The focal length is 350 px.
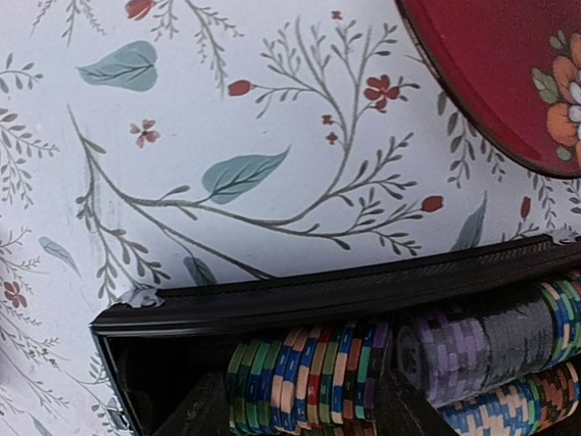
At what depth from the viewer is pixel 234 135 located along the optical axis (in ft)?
0.387

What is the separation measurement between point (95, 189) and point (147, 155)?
0.084 feet

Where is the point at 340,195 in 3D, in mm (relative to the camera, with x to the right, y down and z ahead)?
(18, -8, 125)

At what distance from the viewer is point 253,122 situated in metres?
0.118

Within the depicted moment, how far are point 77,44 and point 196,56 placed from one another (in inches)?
2.00

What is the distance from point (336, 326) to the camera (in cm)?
10.6

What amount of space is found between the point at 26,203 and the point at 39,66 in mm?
57

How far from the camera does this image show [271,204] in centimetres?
12.4

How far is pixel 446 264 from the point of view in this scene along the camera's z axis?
12.2cm

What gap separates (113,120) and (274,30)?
67 millimetres

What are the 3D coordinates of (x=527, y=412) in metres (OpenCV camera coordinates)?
(0.098, 0.082, 0.106)

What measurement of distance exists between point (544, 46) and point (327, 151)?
110 mm

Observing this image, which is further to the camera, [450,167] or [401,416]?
[450,167]

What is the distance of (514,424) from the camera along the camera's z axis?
0.105 meters

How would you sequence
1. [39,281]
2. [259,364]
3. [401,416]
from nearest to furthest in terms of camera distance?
1. [401,416]
2. [259,364]
3. [39,281]

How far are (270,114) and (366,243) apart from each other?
0.194 ft

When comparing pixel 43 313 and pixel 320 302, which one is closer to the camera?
pixel 320 302

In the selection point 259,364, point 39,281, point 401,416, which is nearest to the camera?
point 401,416

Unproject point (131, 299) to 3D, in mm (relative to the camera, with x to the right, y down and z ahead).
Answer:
(-63, 32, 125)

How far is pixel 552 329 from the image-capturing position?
9.8 cm

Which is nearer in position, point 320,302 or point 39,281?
point 320,302

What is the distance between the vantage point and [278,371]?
0.328 feet

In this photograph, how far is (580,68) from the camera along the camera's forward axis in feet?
0.366
